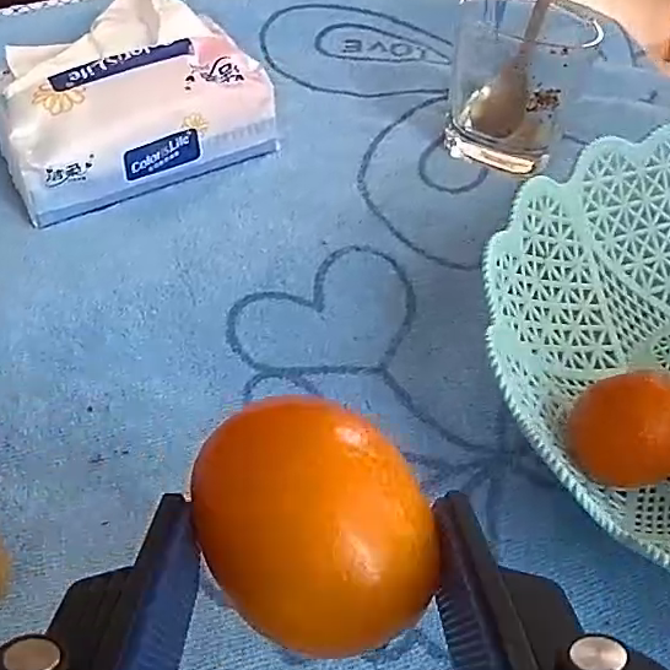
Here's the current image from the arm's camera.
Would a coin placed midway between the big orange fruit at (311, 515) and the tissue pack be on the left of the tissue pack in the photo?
no
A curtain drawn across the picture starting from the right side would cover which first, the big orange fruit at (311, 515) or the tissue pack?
the big orange fruit
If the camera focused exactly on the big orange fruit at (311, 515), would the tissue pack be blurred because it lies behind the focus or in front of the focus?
behind the focus
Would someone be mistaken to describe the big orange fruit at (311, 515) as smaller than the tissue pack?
no
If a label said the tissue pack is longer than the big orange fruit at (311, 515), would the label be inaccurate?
no
